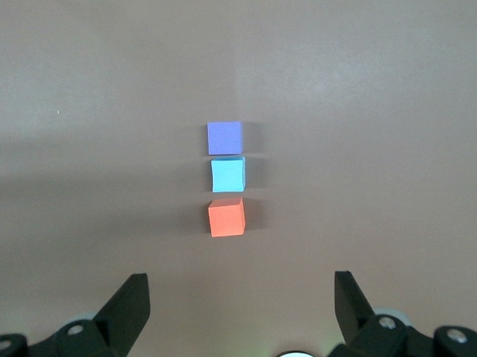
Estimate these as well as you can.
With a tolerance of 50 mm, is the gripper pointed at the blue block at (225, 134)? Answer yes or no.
no
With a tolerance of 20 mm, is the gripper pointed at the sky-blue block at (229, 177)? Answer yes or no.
no
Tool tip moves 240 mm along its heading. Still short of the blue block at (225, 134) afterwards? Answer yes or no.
yes
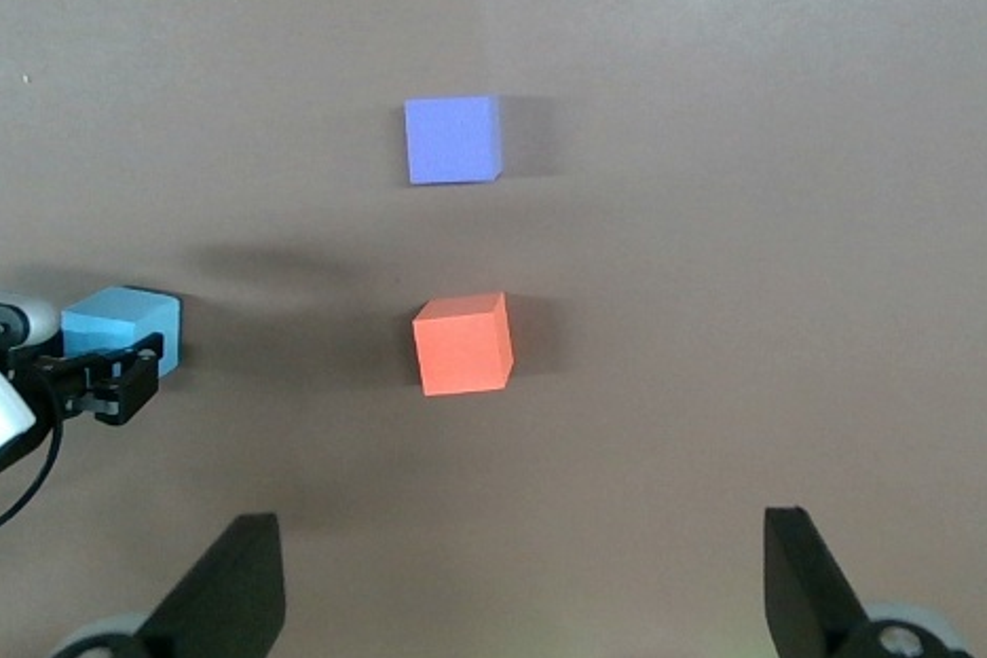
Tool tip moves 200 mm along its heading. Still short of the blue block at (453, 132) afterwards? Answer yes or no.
yes
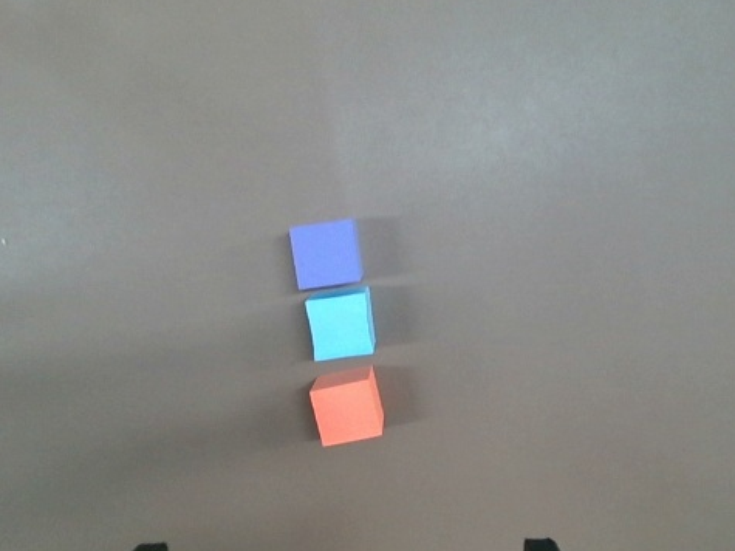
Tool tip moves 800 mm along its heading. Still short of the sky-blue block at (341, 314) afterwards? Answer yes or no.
no
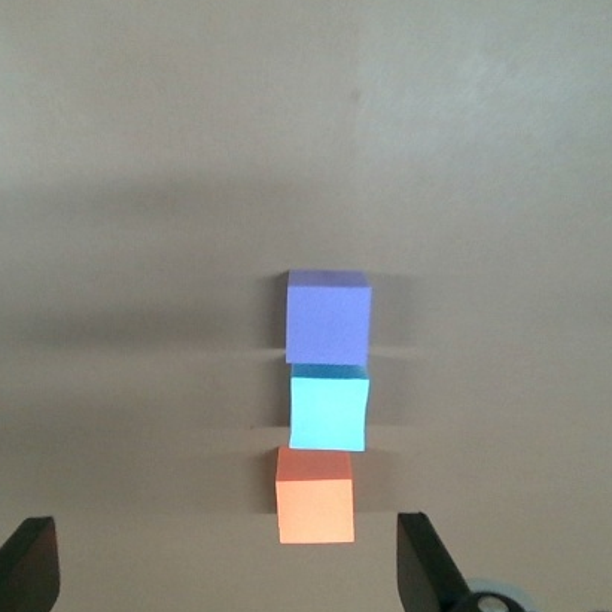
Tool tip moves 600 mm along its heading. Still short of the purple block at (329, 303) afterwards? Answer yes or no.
no
